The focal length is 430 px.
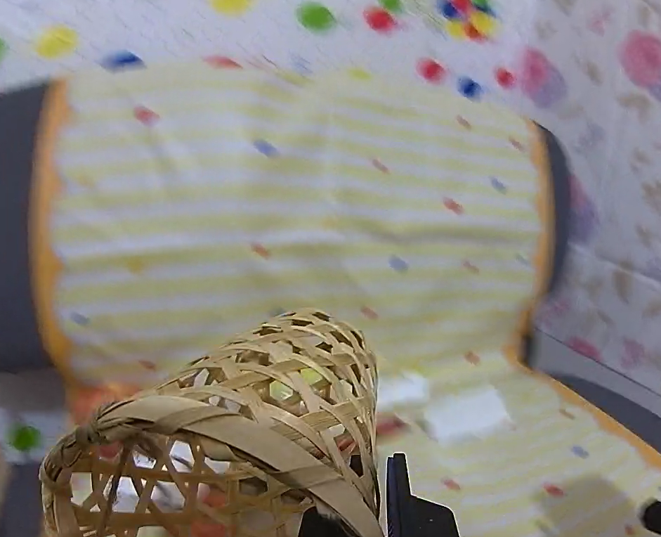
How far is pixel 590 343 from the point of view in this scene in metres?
0.69

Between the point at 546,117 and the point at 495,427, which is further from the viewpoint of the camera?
the point at 546,117

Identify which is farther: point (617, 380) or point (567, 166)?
point (617, 380)

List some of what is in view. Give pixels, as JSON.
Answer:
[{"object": "woven basket", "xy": [210, 467]}]

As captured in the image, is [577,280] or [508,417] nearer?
[508,417]

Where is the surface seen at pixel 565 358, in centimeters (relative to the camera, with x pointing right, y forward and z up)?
(45.5, 73.9, -16.0)

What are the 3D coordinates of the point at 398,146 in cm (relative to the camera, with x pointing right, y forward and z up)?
(7.0, 45.4, 13.4)

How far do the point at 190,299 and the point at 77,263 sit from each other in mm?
110

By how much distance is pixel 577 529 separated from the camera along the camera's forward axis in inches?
9.92

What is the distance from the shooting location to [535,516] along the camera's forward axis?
27.0cm

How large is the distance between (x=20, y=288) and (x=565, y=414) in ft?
1.90

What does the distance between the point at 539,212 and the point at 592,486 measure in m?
0.35

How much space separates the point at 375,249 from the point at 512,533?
29.4 centimetres

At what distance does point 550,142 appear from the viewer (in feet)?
1.76

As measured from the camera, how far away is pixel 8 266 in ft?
1.03

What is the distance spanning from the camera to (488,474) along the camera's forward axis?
32.5 cm

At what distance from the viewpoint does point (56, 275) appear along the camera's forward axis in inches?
13.00

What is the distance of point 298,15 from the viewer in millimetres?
518
